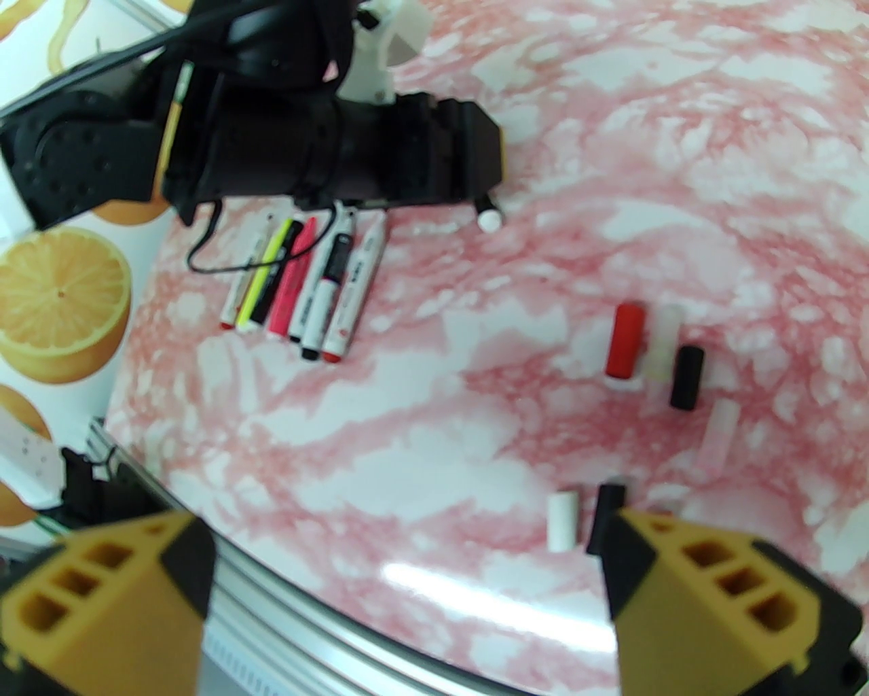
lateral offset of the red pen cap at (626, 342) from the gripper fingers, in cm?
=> Should be 11.0 centimeters to the right.
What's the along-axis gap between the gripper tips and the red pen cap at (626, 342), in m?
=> 0.129 meters more.
